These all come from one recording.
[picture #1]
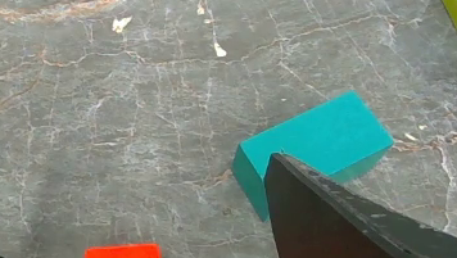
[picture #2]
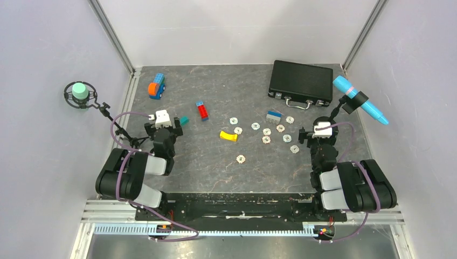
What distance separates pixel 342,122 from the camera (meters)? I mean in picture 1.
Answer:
0.215 m
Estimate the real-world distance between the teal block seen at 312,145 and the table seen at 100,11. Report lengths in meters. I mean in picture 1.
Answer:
0.118 m
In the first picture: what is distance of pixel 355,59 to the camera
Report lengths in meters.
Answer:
0.259 m
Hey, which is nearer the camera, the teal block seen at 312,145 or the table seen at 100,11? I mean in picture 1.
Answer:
the teal block
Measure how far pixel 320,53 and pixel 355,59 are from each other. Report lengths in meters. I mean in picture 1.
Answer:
0.015 m
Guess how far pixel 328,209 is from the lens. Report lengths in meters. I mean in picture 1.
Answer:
0.115 m
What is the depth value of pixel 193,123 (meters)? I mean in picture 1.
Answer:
0.236 m
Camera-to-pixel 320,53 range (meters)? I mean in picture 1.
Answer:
0.259 m
